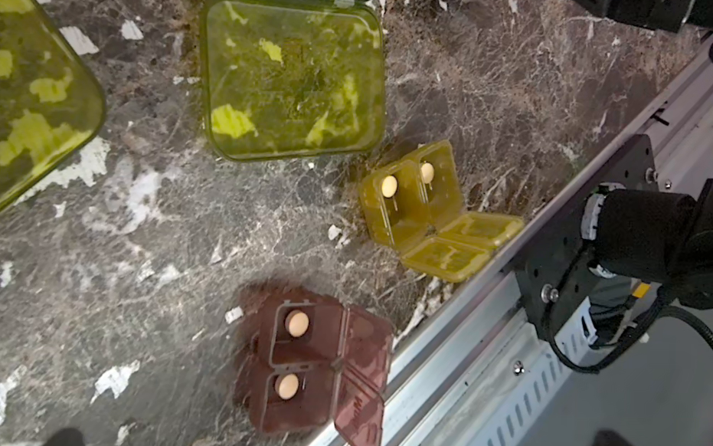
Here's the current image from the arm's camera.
Measured from the camera, the spot at (616, 237) is 387 mm away.
Looking at the spot at (495, 193) and the spot at (109, 317), what sits nearer the lens is the spot at (109, 317).
Looking through the camera, the spot at (91, 128) is about 191 mm away.
The estimated depth of the spot at (214, 163) from the camera is 226 mm.
Along the camera's viewing axis, the spot at (438, 215) is 289 mm out.
